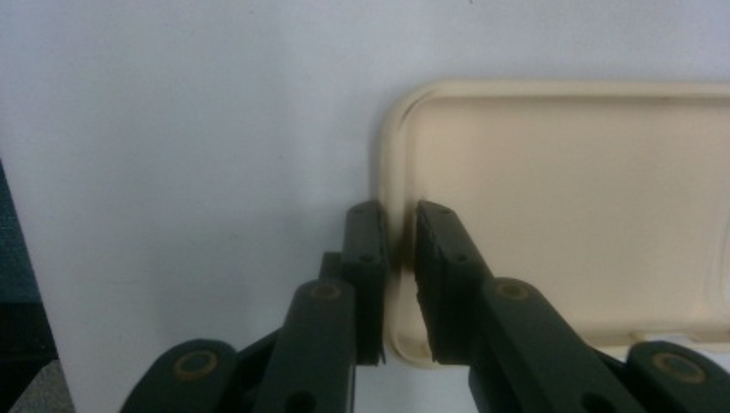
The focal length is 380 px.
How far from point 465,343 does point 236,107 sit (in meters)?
0.079

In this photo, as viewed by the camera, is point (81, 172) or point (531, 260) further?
point (531, 260)

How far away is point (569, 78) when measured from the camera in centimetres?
10.6

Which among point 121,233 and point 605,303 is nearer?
point 121,233

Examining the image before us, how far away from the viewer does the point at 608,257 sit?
0.400 feet

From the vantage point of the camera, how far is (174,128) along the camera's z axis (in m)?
0.097

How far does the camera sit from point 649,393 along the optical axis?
52mm

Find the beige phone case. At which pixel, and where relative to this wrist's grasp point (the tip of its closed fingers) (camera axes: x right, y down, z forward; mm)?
(584, 207), offset (60, -6, 4)

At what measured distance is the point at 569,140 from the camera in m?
0.110

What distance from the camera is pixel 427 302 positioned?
81 millimetres

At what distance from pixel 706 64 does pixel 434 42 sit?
83 mm

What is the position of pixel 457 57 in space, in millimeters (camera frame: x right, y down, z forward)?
(25, -40, 101)

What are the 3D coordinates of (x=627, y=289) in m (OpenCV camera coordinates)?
(0.089, 0.028, 0.126)

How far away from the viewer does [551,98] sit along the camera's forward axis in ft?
0.348

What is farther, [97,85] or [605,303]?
[605,303]

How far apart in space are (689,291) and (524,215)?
0.071 metres

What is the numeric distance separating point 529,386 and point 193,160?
9.2 centimetres

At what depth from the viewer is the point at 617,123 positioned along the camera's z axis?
0.364 feet
